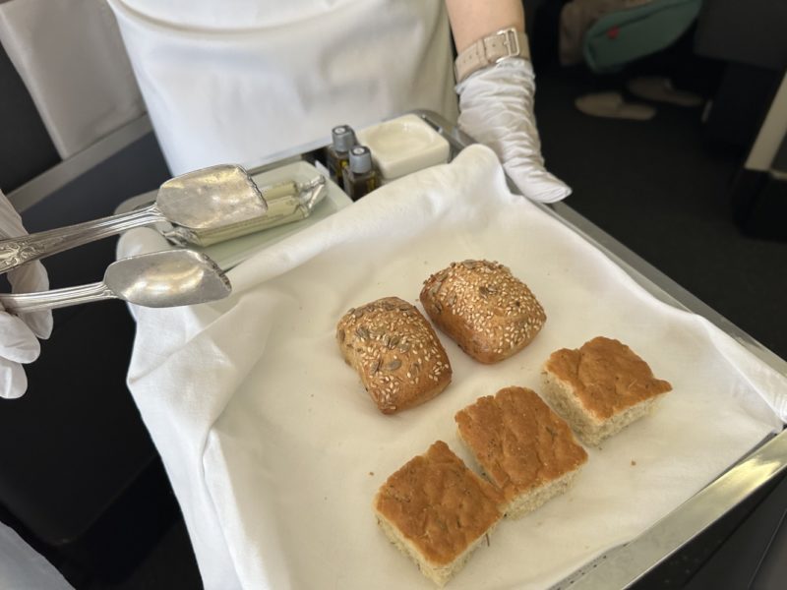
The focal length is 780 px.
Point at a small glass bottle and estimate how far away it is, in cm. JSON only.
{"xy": [339, 150], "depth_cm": 56.8}
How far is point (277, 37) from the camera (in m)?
0.613
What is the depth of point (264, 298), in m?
0.494
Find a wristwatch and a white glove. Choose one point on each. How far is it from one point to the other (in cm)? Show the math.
Wristwatch: at (491, 51), depth ~ 65.0 cm
White glove: at (509, 125), depth ~ 62.0 cm
Gap across the image ~ 6.9 cm
Depth gap = 65.0 - 62.0 = 3.0 cm
Distance = sqrt(gap across the image**2 + depth gap**2) = sqrt(6.9**2 + 3.0**2) = 7.5 cm
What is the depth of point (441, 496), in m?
0.425
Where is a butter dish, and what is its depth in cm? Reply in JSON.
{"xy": [403, 146], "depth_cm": 59.3}
